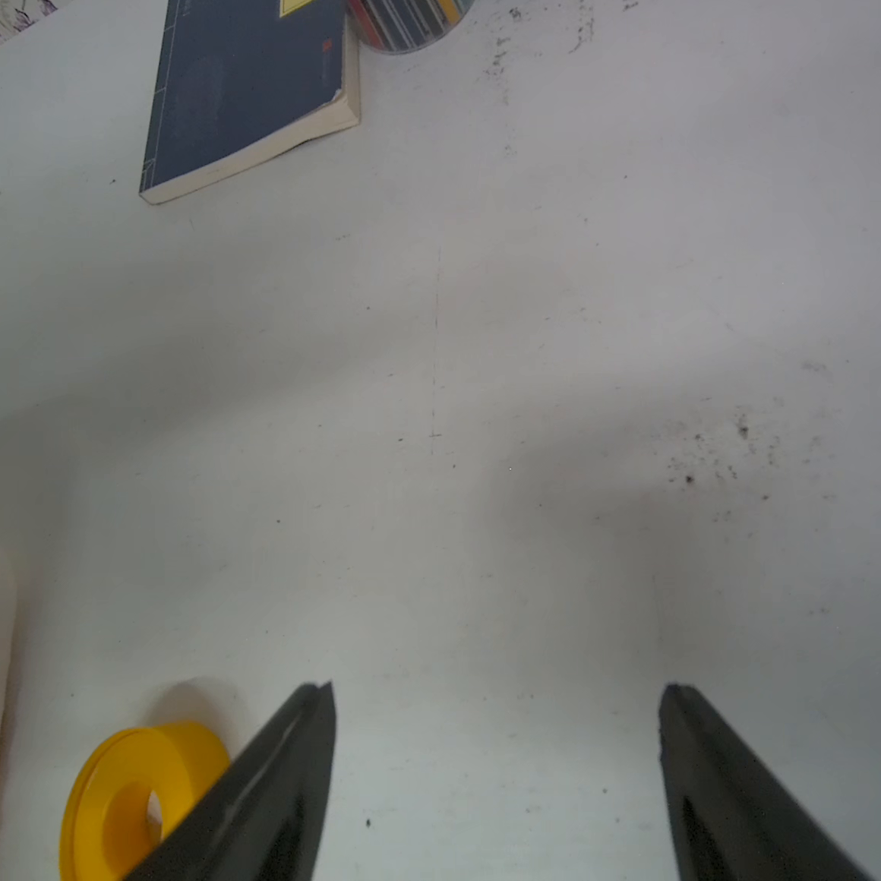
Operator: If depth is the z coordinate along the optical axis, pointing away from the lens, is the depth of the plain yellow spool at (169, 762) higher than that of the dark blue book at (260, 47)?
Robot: no
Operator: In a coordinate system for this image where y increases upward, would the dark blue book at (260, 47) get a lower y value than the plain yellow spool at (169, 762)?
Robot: no
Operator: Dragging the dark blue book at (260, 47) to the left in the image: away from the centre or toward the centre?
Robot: away from the centre
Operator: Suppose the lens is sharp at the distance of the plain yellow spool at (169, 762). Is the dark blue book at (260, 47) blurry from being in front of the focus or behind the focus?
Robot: behind the focus
